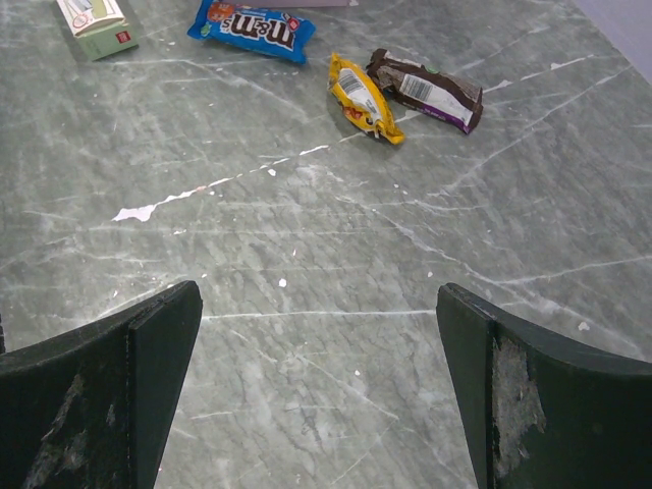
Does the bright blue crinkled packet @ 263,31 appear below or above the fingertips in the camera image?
Above

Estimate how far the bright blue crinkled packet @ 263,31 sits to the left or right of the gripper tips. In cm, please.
Left 7.3 cm

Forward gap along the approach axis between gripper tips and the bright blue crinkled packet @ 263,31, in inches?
14.2 in

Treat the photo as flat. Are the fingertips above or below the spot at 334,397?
Above

